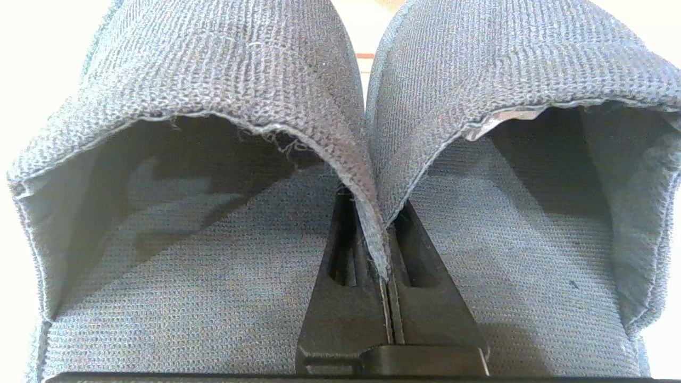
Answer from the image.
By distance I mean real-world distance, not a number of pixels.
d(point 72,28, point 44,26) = 3.7 centimetres
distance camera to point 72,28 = 48.8 centimetres
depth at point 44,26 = 48.7 centimetres
